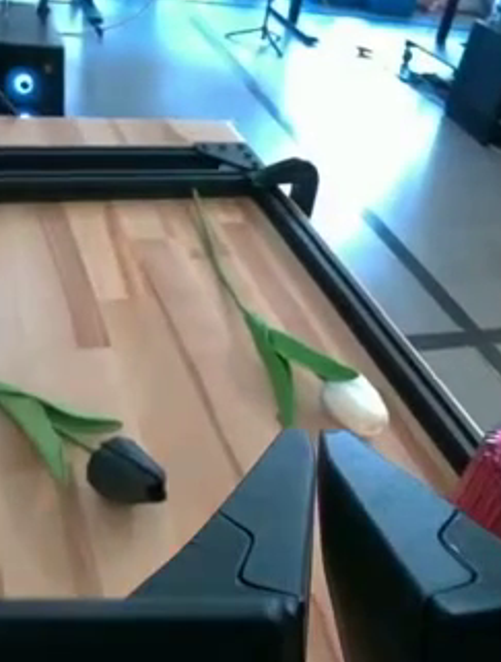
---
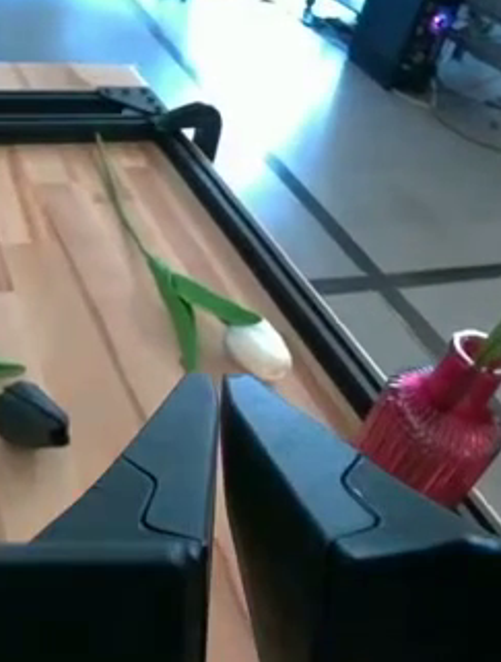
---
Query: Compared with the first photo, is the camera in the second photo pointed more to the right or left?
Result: Right.
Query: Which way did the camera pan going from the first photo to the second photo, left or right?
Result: Right.
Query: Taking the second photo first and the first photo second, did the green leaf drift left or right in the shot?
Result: Right.
